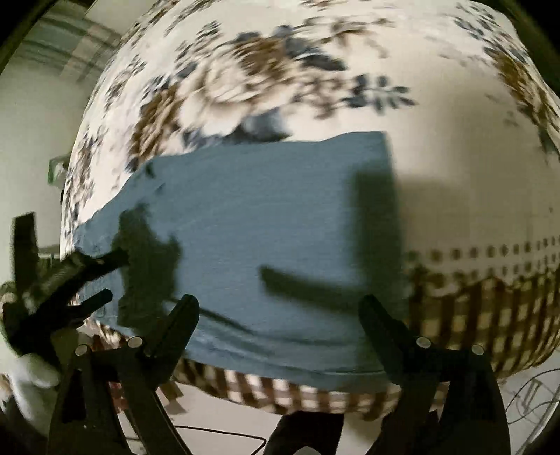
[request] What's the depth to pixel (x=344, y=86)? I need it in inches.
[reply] 7.7 in.
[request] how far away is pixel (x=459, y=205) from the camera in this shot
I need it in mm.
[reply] 159 mm.
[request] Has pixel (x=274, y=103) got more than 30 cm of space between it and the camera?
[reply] No.
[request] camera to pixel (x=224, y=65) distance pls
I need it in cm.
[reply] 25.9 cm.
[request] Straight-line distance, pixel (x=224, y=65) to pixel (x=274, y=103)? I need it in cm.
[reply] 15.2 cm.
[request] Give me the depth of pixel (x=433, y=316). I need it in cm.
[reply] 16.8 cm.
